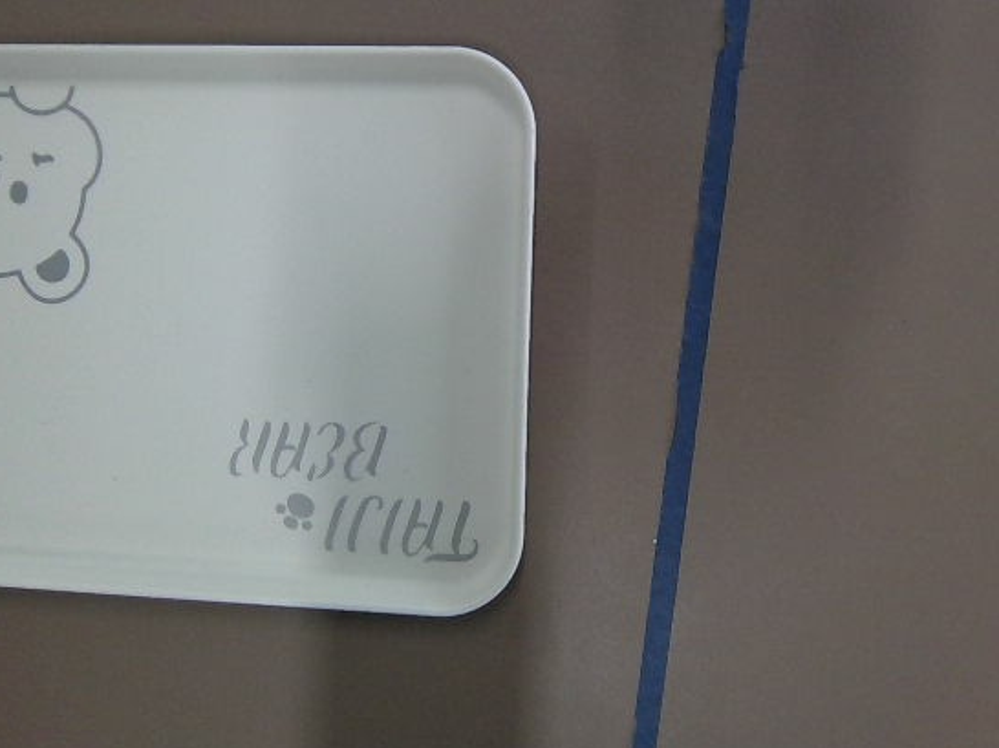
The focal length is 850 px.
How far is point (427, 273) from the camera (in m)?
0.341
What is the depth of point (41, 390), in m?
0.355
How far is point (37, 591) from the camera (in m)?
0.359
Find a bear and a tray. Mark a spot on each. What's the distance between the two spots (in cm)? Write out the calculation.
Bear: at (41, 154), depth ≈ 35.2 cm
Tray: at (257, 255), depth ≈ 34.6 cm
Gap across the image ≈ 10.2 cm
Depth gap = 35.2 - 34.6 = 0.6 cm
Total distance = √(gap across the image² + depth gap²) = √(10.2² + 0.6²) = 10.2 cm
